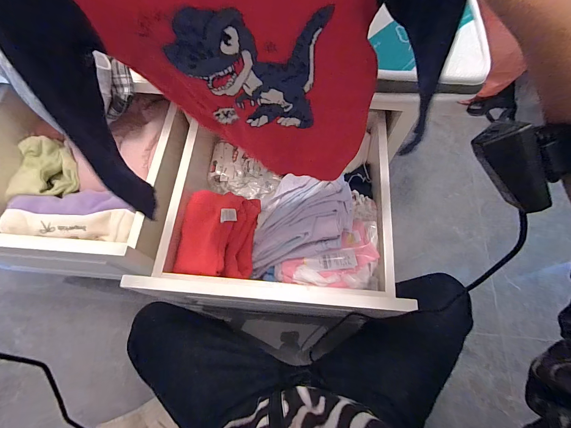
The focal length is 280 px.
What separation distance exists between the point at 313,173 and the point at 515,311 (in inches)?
29.64

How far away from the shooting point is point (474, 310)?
2.776ft

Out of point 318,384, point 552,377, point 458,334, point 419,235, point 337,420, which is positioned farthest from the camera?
point 419,235

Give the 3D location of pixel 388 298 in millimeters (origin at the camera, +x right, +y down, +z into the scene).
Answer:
(178, 147, 482)

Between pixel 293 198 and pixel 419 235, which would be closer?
pixel 293 198

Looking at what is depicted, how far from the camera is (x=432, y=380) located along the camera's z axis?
534mm

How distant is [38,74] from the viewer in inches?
9.37

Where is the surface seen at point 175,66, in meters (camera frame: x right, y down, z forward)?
(-0.118, -0.157, 0.305)

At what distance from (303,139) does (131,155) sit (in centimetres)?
43.8

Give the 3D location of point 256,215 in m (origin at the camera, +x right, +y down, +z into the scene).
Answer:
(-0.063, 0.003, 0.615)

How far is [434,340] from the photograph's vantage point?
0.569m

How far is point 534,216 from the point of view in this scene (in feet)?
2.471

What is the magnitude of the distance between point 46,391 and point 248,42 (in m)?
0.979

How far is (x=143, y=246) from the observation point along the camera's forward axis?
0.548m

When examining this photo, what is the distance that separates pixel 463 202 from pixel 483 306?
1.069 ft

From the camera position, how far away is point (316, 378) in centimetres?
49.4

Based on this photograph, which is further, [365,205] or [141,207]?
[365,205]

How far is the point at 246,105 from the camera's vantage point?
1.179ft

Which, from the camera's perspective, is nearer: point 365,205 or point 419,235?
point 365,205

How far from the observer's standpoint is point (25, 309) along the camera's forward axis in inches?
31.80

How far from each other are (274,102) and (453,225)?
2.605ft

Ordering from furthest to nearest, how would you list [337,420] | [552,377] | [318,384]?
[318,384], [337,420], [552,377]

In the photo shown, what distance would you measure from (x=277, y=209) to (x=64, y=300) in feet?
2.336
